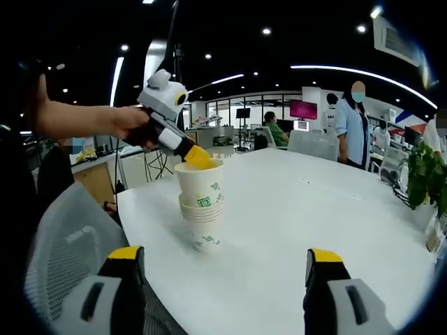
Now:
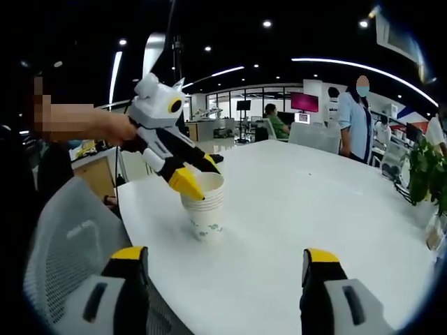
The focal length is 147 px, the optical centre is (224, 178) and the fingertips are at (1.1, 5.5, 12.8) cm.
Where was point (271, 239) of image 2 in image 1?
[270, 246]
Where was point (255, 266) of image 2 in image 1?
[254, 274]
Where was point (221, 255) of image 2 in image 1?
[219, 264]
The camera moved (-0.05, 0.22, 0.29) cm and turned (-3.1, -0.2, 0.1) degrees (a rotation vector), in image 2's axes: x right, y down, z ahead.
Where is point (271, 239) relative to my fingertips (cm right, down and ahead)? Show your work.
Same point in image 1: (270, 246)
Lens distortion: too large to triangulate
Estimated depth ≈ 25.2 cm
Right of the camera ≈ 8.9 cm
Down from the camera ≈ 11.7 cm
From the fingertips = (right, down, depth) − fingertips = (8.9, 11.7, 25.2) − (1.1, 5.5, 12.8) = (7.8, 6.2, 12.4) cm
Would closing now pinch that exact spot? no
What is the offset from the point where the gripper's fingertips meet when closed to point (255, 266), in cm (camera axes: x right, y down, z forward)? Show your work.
Same point in image 1: (254, 274)
Lens distortion: too large to triangulate
Estimated depth ≈ 20.0 cm
Right of the camera ≈ 5.0 cm
Down from the camera ≈ 14.2 cm
From the fingertips = (right, down, depth) − fingertips = (5.0, 14.2, 20.0) − (1.1, 5.5, 12.8) = (3.9, 8.7, 7.2) cm
Would closing now pinch that exact spot? no
